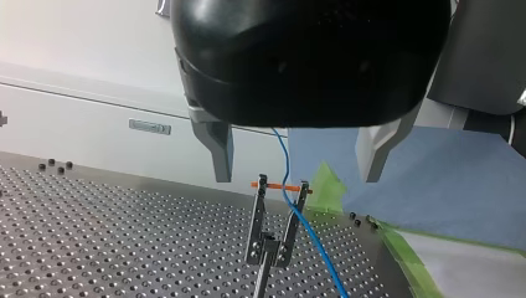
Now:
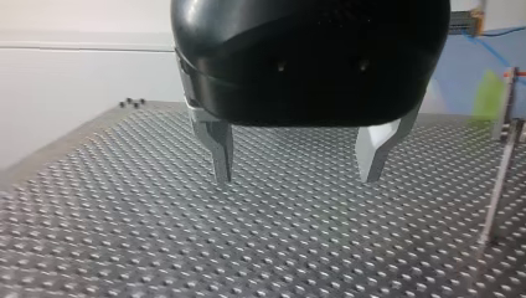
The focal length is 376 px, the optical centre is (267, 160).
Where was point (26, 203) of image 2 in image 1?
out of view
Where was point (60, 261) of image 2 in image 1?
out of view
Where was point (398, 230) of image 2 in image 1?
out of view
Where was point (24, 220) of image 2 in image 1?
out of view
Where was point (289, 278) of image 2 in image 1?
out of view
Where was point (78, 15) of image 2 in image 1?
out of view
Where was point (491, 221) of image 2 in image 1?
out of view
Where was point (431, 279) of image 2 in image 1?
out of view
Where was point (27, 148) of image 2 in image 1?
out of view
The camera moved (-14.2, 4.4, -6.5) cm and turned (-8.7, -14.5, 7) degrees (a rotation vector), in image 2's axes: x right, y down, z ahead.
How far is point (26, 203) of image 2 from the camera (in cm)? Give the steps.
Same point in image 1: out of view, so can't triangulate
Depth ≈ 43.8 cm
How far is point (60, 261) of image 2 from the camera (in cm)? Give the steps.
Same point in image 1: out of view, so can't triangulate
Depth ≈ 34.7 cm
